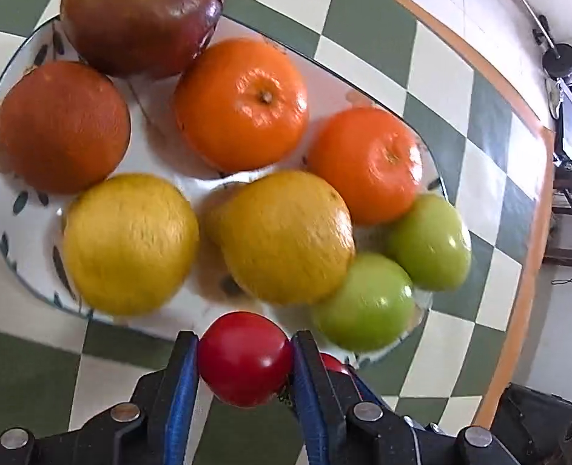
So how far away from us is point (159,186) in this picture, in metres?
It's roughly 0.133 metres from the lens.
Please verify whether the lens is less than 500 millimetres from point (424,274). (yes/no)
Yes.
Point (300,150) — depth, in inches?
About 8.0 inches from the camera.
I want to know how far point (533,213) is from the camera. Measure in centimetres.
It's about 37.2 centimetres away.
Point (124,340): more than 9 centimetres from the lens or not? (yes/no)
Yes.
